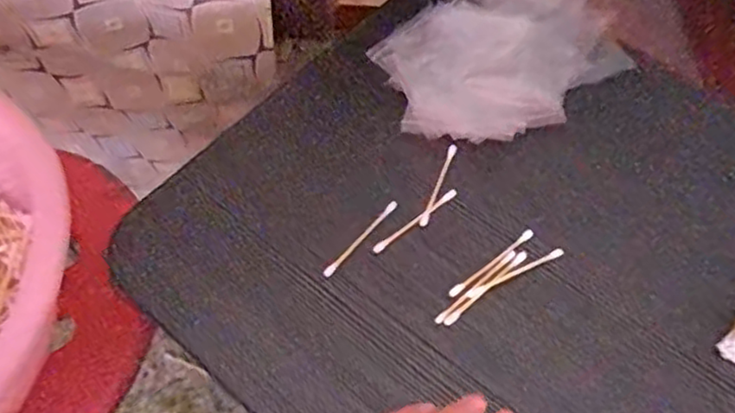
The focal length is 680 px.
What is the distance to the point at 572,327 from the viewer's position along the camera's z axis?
422mm

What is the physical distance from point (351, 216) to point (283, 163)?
59 mm

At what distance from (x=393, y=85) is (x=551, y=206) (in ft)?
0.492

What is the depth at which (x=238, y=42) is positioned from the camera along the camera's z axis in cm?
65.4

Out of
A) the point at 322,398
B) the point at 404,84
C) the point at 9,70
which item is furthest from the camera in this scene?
the point at 9,70

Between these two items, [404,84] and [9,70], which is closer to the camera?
[404,84]

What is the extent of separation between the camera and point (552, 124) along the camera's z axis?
487mm

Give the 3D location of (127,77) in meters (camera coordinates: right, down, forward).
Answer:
(-0.248, -0.134, 0.702)

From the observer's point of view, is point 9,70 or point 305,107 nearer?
point 305,107

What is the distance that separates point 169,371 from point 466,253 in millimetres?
605

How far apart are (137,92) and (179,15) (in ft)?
0.486

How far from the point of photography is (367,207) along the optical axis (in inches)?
17.87

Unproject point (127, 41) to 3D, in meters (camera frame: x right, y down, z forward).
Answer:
(-0.228, -0.157, 0.646)

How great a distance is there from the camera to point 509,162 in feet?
1.548

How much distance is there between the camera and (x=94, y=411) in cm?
45.4

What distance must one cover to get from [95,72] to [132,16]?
0.106m

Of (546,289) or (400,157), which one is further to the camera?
(400,157)

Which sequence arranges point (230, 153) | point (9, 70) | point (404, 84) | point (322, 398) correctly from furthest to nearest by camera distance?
point (9, 70), point (404, 84), point (230, 153), point (322, 398)

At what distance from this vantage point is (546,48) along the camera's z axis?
51.0 cm

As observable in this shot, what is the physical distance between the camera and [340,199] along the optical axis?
45.5 centimetres

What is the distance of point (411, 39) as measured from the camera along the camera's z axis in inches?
21.08

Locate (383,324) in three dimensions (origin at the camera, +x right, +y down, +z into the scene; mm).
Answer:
(10, 74, 429)

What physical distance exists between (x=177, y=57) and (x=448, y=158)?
33.5cm
